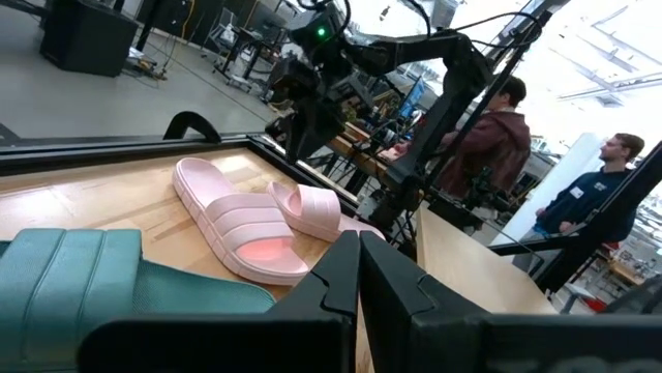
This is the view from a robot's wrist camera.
is the spot at pixel <124, 132> behind the spot at pixel <283, 254> depth-wise
[1] Yes
[2] No
1
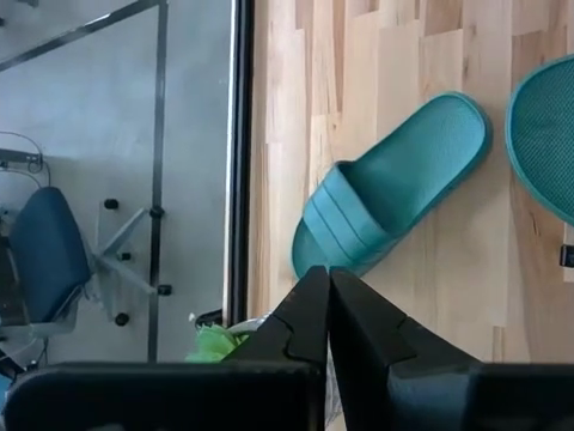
is the spot at pixel <207, 303> behind the spot at pixel <505, 346> depth-wise
[1] Yes
[2] No
1
